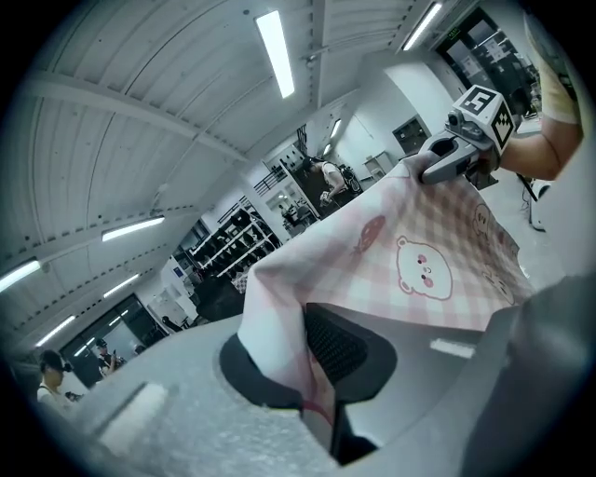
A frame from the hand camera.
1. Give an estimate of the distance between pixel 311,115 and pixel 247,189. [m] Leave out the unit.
2.21
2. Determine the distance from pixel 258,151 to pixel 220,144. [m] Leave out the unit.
1.08
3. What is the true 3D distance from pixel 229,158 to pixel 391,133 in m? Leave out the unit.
3.80
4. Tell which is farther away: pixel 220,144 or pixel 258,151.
pixel 258,151
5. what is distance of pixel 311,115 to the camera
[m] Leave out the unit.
2.51
